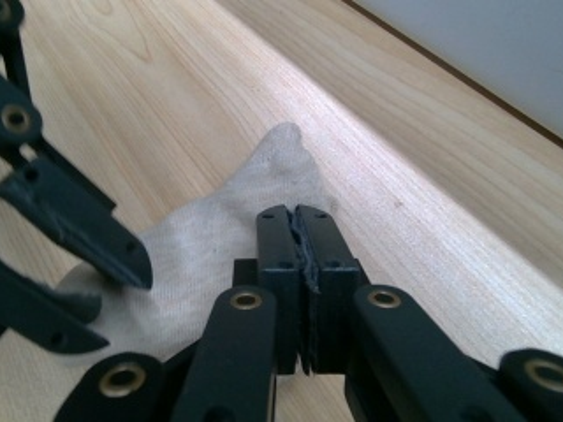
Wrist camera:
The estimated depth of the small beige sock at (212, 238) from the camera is 10cm.
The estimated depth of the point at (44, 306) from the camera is 8cm.
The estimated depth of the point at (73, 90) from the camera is 18cm.
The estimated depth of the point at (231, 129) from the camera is 17cm.
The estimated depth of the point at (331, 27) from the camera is 19cm.
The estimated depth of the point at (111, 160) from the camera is 16cm.
